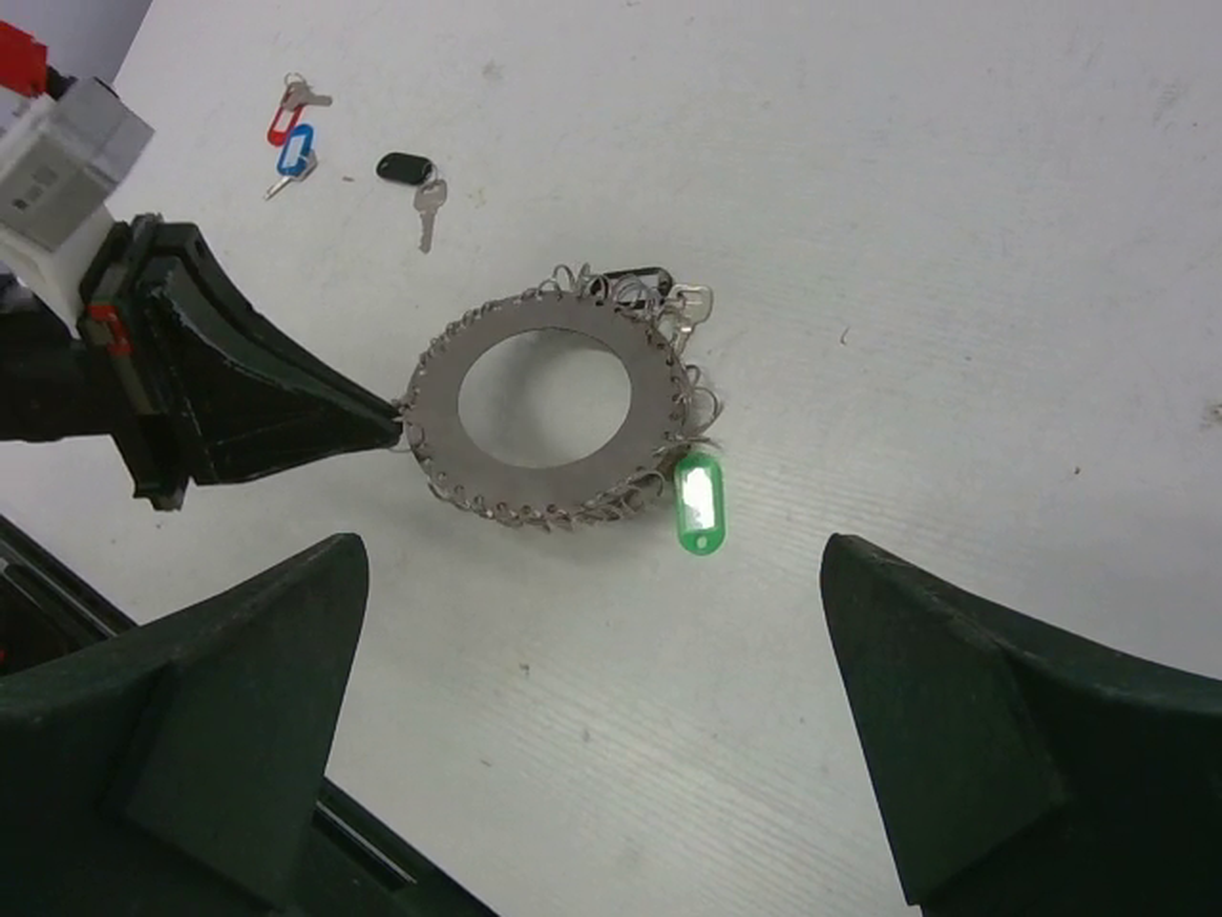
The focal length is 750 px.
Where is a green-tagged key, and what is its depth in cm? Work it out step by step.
Location: (695, 501)
Endpoints: (696, 449), (702, 554)
Span in the image = √((702 − 696)² + (554 − 449)²) = 105 px
Actual span ≈ 5.1 cm
Depth = focal length × actual span ÷ span in the image = 750 × 5.1 ÷ 105 = 36.4 cm
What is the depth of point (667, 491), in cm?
36.7
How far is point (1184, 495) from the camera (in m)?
0.278
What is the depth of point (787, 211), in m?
0.380
